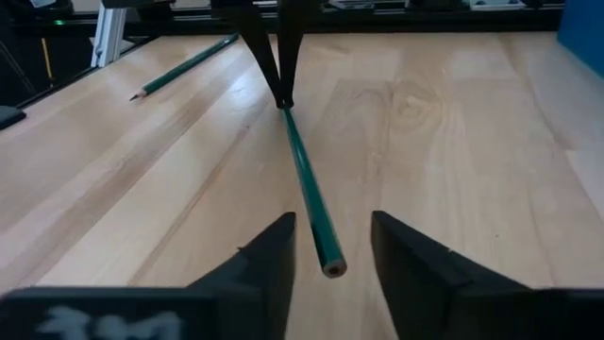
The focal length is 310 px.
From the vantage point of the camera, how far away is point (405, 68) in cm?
26.4

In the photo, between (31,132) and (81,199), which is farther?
(31,132)

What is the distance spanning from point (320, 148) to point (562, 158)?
0.13 meters

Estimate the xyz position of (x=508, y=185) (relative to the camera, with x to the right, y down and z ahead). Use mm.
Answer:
(101, 7, 150)

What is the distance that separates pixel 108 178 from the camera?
7.26 inches

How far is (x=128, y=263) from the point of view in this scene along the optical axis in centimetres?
13.5

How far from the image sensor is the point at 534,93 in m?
0.21

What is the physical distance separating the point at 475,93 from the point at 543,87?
48 mm

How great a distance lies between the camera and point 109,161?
19.8 cm

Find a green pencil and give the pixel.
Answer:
(307,197)

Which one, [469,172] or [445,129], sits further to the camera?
[445,129]

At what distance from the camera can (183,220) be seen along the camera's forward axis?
15.3 cm

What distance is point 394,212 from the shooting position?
0.14 m

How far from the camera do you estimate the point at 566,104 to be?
19.9 cm

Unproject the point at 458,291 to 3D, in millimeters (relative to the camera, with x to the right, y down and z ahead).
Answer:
(29, 22, 56)

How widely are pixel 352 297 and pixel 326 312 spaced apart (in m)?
0.01

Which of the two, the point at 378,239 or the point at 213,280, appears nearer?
the point at 213,280

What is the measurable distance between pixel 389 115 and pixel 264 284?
17.4 cm
